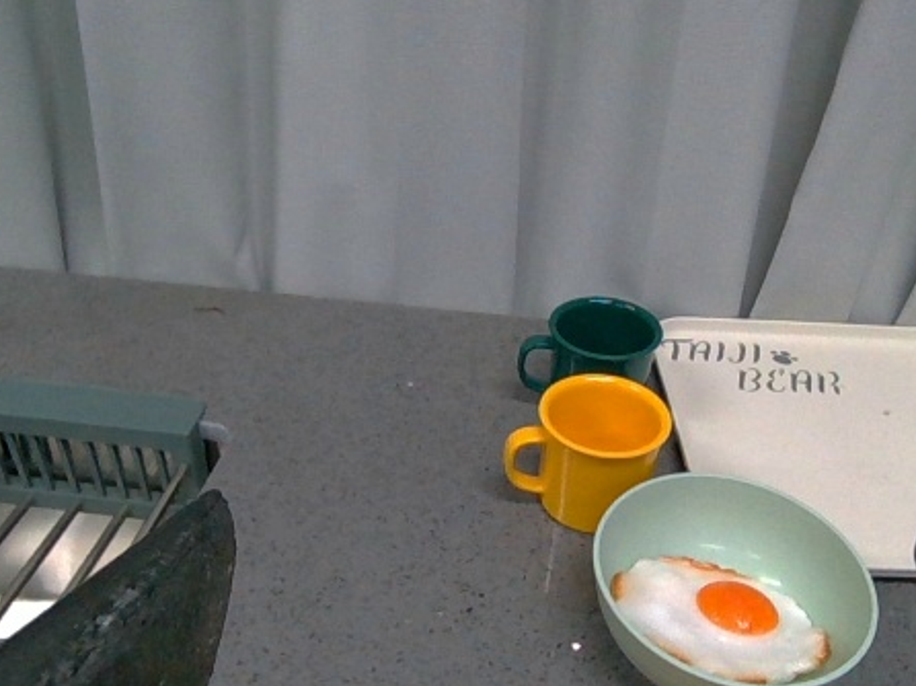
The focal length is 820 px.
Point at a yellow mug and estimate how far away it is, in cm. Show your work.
Location: (602, 432)
Opposite edges: (541, 500), (639, 384)
Span in pixels = √((639 − 541)² + (500 − 384)²) = 152 px
Actual span ≈ 9.1 cm
Depth = focal length × actual span ÷ span in pixels = 820 × 9.1 ÷ 152 = 49.1 cm
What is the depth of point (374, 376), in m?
0.617
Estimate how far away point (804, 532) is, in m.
0.427
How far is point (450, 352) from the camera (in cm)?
65.2
